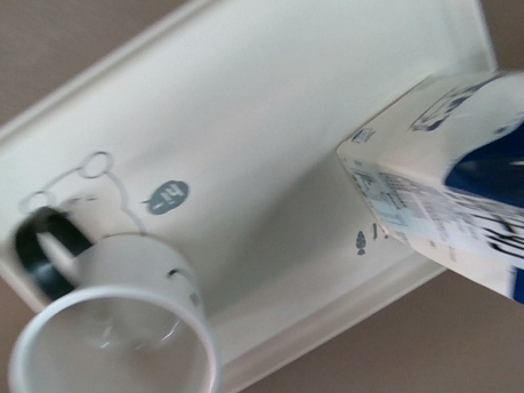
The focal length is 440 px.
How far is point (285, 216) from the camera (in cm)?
28.3
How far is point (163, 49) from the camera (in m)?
0.238
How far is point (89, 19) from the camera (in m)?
0.229
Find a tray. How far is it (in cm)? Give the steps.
Pixel: (195, 138)
Opposite edges: (160, 22), (353, 324)
Span in pixels = sqrt((353 - 160)^2 + (324 - 22)^2) = 358 px
Real span: about 22.5 cm
Depth = focal length * real span / span in pixels = 440 * 22.5 / 358 = 27.7 cm
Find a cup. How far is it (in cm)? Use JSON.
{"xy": [114, 363], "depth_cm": 27.7}
